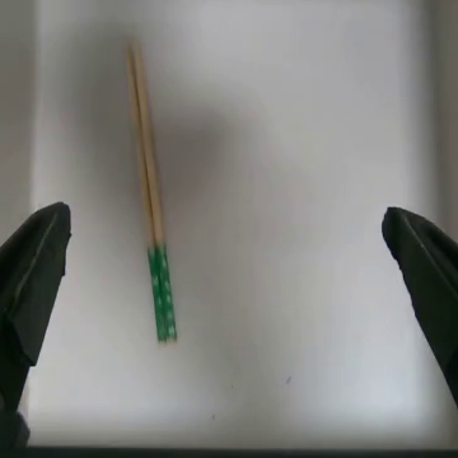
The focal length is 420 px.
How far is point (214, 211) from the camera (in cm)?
34.2
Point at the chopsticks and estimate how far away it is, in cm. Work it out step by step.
Position in the image: (150, 209)
Endpoints: (132, 42), (167, 341)
Apparent size = sqrt((167 - 132)^2 + (341 - 42)^2) = 301 px
Physical size ≈ 24.4 cm
Depth = focal length * physical size / apparent size = 420 * 24.4 / 301 = 34.0 cm
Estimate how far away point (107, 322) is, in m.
0.34
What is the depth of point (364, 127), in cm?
33.4
